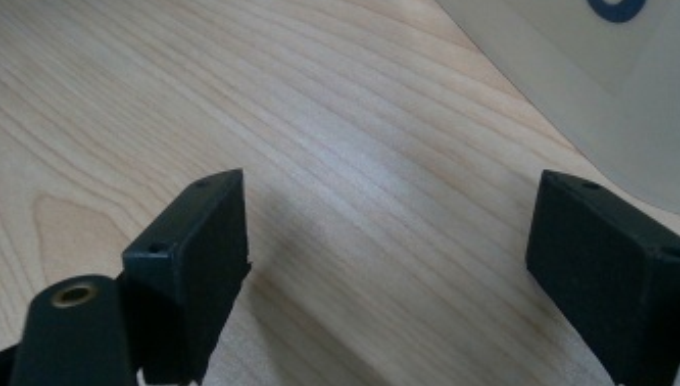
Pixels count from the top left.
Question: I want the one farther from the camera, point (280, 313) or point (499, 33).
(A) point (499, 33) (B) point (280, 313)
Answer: A

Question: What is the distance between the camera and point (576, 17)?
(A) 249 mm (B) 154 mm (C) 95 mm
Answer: C

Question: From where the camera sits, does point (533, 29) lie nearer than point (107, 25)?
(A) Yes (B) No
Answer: A

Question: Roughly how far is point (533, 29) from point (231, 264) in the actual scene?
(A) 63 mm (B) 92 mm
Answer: B

